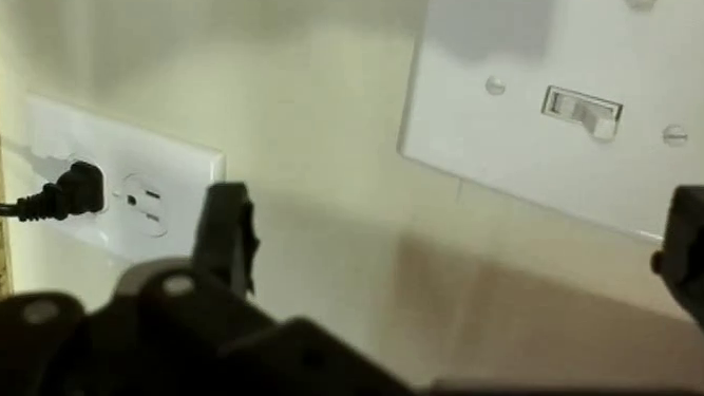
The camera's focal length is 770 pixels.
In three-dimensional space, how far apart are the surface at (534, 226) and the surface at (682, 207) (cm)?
13.7 cm.
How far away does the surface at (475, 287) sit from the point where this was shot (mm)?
318 mm.
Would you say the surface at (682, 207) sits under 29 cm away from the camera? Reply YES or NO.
YES.
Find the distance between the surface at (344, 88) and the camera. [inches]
12.1 in.
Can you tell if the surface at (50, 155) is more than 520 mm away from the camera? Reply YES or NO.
NO.
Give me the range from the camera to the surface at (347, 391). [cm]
8.8 cm.
